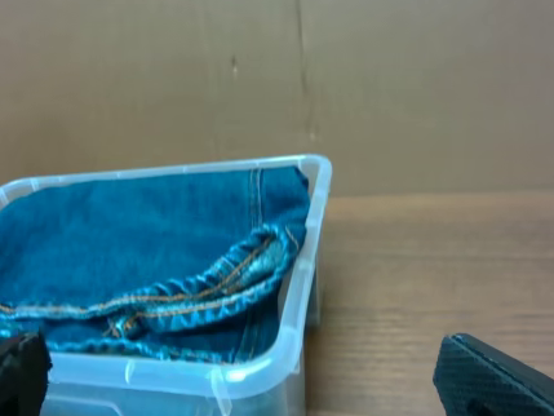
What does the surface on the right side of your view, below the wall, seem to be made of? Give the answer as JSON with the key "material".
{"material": "wood or wood-effect laminate"}

depth from camera for the jeans at (118, 261)
I need it in centimeters. Answer in a sentence.
That's 31.7 cm.

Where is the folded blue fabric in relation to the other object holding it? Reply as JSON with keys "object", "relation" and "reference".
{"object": "folded blue fabric", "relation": "in", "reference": "clear plastic container"}

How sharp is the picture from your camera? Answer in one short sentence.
The picture is rather soft and slightly blurry.

Tell me the distance from the viewpoint to the brown cardboard wall at (221, 61). I need it in centimeters. Tell me briefly.
Close to 59.8 cm.

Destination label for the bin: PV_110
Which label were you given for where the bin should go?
PV_110

